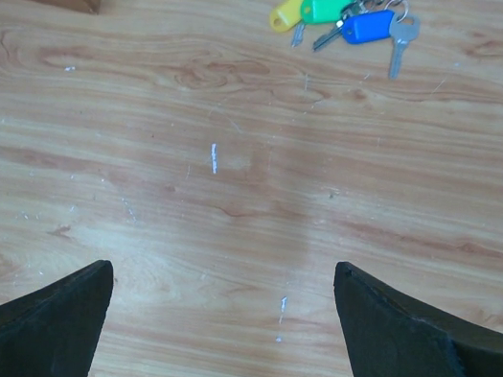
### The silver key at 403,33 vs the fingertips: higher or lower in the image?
Higher.

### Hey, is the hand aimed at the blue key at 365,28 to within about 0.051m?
No.

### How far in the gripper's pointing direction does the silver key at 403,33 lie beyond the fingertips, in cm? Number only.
23.9

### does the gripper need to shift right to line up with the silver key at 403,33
Yes.

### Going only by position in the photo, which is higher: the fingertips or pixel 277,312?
The fingertips.

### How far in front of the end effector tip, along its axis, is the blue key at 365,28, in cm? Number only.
24.0

